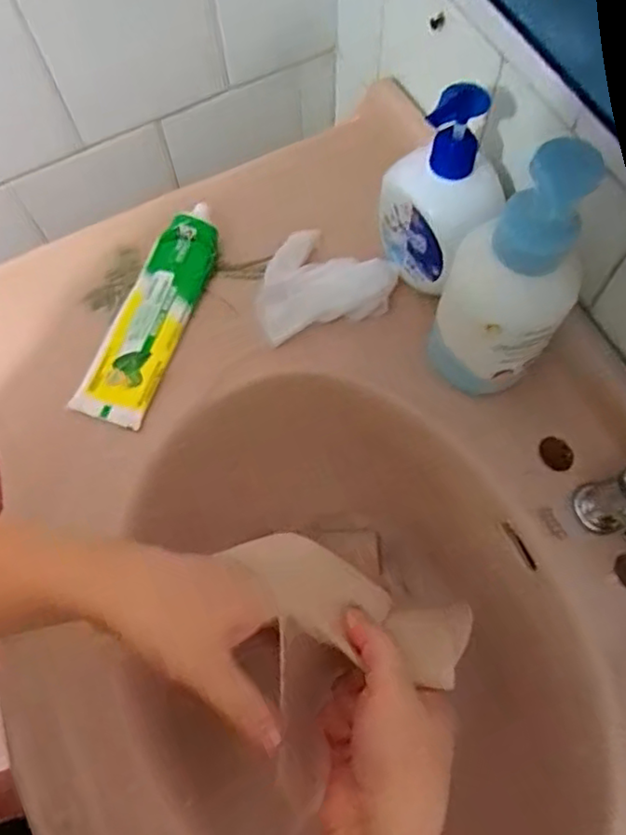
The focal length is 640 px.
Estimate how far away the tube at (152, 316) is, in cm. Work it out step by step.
Edge pixels: (206, 204), (99, 420)
Real size ≈ 19.3 cm
Apparent size = √((206 - 99)² + (420 - 204)²) = 241 px
Depth = focal length · real size / apparent size = 640 · 19.3 / 241 = 51.3 cm
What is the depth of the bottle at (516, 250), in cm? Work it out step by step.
Edge pixels: (598, 151), (445, 380)
Real size ≈ 17.9 cm
Apparent size = √((598 - 445)² + (380 - 151)²) = 275 px
Depth = focal length · real size / apparent size = 640 · 17.9 / 275 = 41.7 cm
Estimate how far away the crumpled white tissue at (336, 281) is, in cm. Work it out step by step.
Edge pixels: (258, 315), (396, 270)
Real size ≈ 11.9 cm
Apparent size = √((396 - 258)² + (315 - 270)²) = 145 px
Depth = focal length · real size / apparent size = 640 · 11.9 / 145 = 52.5 cm
